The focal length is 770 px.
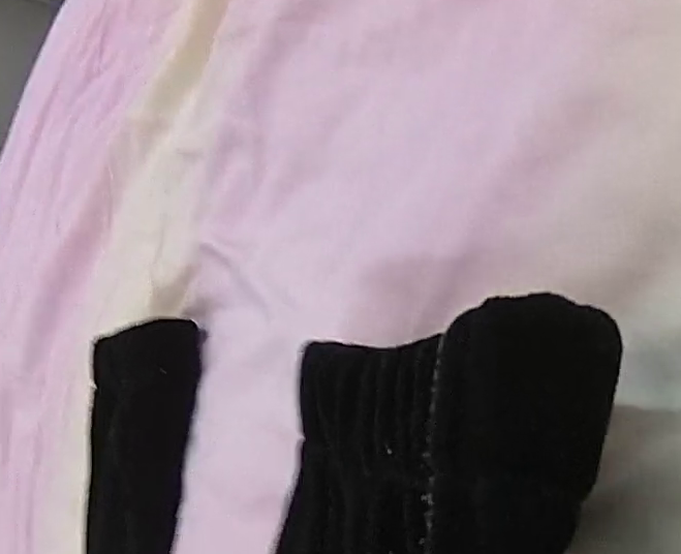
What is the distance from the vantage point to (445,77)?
23.0 cm

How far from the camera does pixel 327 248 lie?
0.275m

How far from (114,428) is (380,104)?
8.90 inches

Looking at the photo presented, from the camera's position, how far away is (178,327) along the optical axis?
375mm

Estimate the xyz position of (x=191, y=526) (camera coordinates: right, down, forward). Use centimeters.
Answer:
(-6.8, 10.7, 32.7)

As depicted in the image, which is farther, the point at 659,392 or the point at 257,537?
the point at 257,537

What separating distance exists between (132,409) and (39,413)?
32.2cm

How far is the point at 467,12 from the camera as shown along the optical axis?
0.741 ft

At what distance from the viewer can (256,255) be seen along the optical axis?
329 mm

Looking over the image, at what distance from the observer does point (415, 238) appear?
8.97 inches

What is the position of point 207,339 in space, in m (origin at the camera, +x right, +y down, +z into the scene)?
(-0.063, 0.028, 0.364)

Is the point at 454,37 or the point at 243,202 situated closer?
the point at 454,37

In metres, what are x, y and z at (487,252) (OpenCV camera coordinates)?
(0.038, -0.007, 0.199)

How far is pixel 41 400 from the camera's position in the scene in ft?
2.104

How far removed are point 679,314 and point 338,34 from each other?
194 millimetres

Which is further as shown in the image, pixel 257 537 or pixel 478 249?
pixel 257 537

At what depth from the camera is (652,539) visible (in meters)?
0.135

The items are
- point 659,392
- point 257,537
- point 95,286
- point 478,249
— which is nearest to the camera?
point 659,392

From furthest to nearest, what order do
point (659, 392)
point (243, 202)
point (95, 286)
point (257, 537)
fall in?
point (95, 286) > point (243, 202) > point (257, 537) > point (659, 392)

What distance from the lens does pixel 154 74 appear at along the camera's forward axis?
1.731ft

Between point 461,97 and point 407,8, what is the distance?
2.11 inches

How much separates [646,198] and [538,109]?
47mm

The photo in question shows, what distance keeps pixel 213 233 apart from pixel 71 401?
0.260 metres
